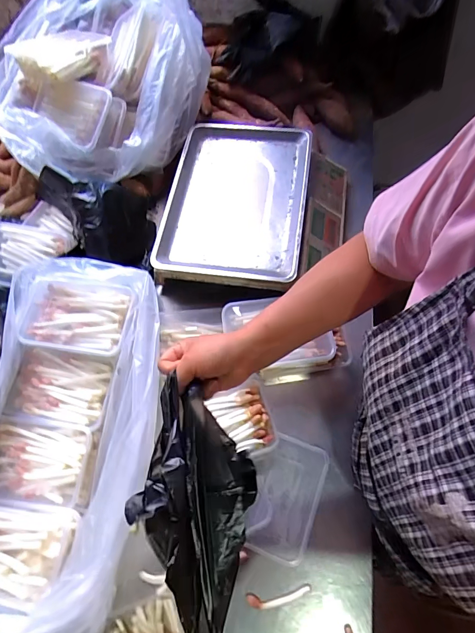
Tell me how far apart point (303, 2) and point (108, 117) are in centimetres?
40.8

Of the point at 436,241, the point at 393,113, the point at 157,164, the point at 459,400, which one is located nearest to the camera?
the point at 459,400

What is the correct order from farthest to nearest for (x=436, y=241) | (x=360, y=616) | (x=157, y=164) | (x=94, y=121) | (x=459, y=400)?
(x=157, y=164) > (x=94, y=121) > (x=360, y=616) > (x=436, y=241) > (x=459, y=400)

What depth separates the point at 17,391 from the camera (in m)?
0.560

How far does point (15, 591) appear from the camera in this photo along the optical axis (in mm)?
431

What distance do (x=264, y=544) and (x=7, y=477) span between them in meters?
0.387

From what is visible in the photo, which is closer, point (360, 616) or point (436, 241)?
point (436, 241)

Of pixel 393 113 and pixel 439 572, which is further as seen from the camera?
pixel 393 113

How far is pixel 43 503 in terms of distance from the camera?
1.617 feet

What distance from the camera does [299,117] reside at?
0.800 m

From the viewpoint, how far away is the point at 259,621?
499 millimetres

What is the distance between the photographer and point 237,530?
369 millimetres

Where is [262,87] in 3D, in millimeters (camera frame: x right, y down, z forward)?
(55, -501, 793)

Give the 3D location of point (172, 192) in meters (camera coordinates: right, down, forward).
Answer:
(-0.124, -0.237, 0.695)

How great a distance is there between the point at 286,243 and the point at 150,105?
349 mm

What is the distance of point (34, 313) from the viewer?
1.845ft

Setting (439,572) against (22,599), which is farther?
(22,599)

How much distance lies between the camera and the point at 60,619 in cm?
39.5

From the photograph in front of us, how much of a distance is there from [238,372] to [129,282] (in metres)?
0.236

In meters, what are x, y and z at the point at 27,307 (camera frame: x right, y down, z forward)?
(-0.323, -0.015, 0.558)

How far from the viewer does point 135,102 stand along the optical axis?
68.2 centimetres

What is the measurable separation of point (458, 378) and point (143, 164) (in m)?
0.640

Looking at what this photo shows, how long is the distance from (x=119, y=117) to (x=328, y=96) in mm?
445
